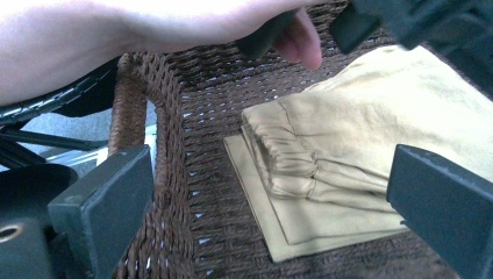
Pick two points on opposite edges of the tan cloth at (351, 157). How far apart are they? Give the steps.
True span ≈ 22.6 cm
Endpoints: (250, 204), (484, 96)
Span in pixels = √((484 - 250)² + (204 - 96)²) = 258 px
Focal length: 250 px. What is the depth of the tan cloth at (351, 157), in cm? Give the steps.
Depth = focal length × true span / span in pixels = 250 × 22.6 / 258 = 21.9 cm
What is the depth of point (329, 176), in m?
0.198
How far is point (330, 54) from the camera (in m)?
0.311
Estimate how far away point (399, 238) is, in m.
0.192
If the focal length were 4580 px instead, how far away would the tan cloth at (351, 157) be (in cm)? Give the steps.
Depth = focal length × true span / span in pixels = 4580 × 22.6 / 258 = 401.2 cm
